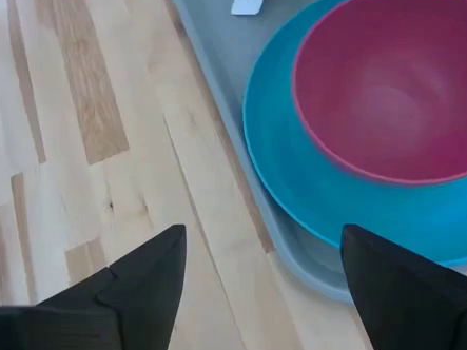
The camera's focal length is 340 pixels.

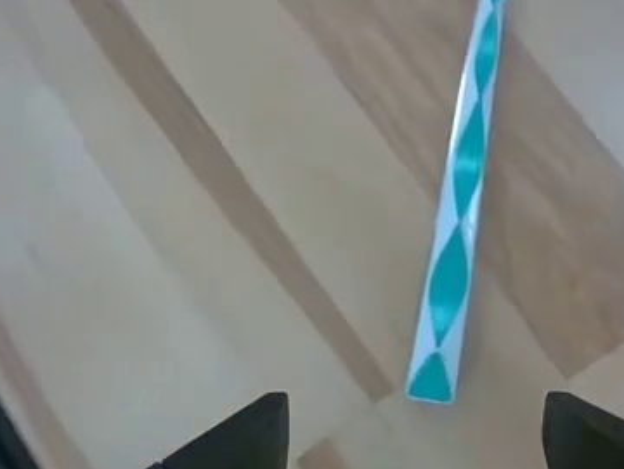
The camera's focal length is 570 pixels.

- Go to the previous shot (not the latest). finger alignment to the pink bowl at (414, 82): right by 0.14 m, up by 0.03 m
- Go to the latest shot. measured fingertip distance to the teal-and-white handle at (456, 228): 0.07 m
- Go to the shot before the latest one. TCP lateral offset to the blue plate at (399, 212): right by 0.13 m
